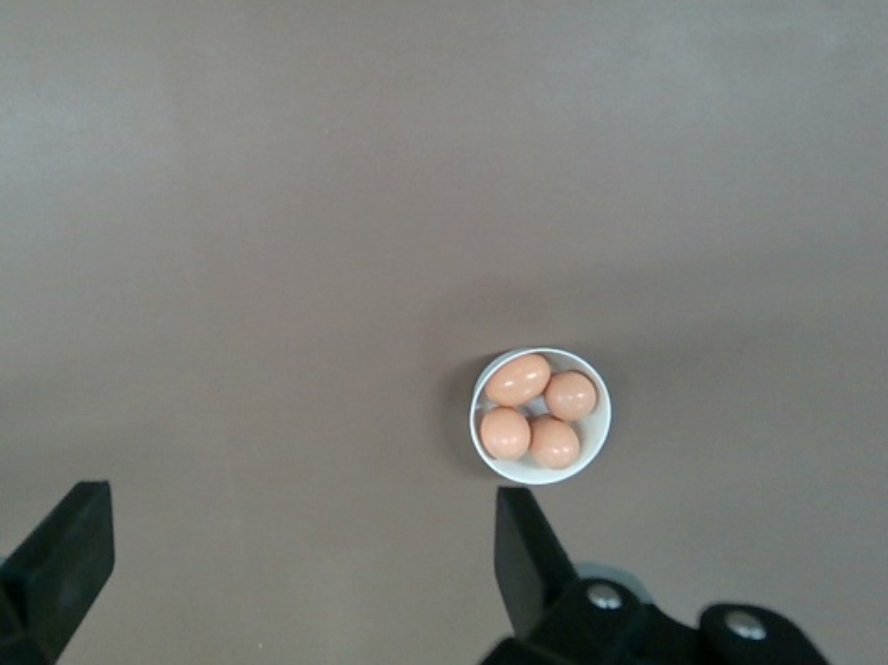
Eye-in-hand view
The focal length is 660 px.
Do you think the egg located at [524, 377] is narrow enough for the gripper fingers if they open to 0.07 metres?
yes
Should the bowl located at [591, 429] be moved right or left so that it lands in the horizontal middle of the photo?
left
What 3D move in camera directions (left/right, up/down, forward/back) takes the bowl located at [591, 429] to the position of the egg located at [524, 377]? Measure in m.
0.060 metres left; 0.046 metres up; 0.009 metres back
